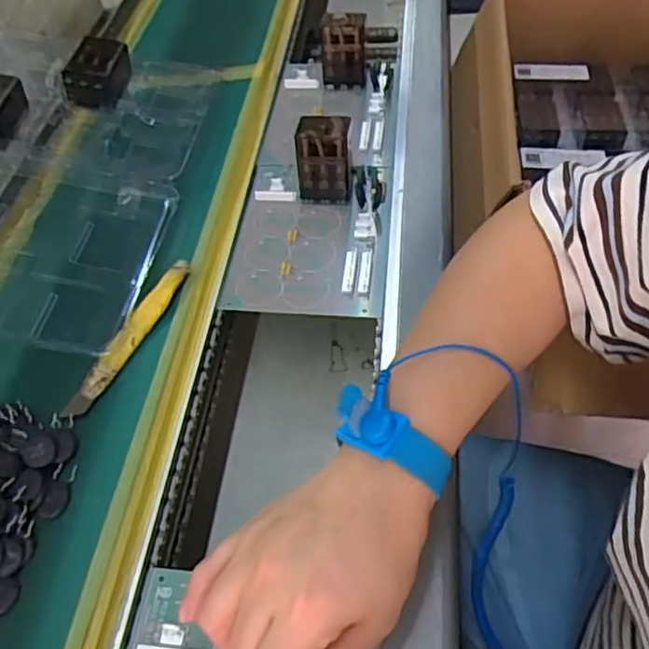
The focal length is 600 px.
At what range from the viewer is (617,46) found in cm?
70.8

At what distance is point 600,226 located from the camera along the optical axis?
1.043 feet

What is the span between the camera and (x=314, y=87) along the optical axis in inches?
23.73

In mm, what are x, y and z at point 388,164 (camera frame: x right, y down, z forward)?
(57, -142, 536)

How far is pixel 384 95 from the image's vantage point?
579 millimetres

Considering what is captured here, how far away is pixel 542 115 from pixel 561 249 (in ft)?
1.38

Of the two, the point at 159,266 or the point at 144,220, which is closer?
the point at 159,266

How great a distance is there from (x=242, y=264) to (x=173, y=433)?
0.505ft

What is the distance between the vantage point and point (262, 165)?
0.55m

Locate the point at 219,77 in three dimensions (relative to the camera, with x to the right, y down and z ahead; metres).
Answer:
(-0.104, -0.245, 0.598)

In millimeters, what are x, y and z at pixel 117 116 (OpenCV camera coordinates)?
(-186, -187, 540)

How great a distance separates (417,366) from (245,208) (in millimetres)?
276

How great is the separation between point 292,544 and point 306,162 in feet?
1.05

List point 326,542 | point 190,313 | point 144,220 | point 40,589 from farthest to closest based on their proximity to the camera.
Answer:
point 144,220 → point 190,313 → point 40,589 → point 326,542

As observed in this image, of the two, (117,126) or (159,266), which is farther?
(117,126)

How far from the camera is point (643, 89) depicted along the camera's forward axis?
0.69 metres

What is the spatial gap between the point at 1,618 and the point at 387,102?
509 millimetres

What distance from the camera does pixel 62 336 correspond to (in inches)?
17.18

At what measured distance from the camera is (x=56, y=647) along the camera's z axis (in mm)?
318

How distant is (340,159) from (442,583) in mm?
316

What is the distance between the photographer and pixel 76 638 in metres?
0.31

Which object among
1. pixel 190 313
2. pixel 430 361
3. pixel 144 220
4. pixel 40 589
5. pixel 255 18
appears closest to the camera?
pixel 430 361

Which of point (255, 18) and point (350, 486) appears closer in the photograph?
point (350, 486)
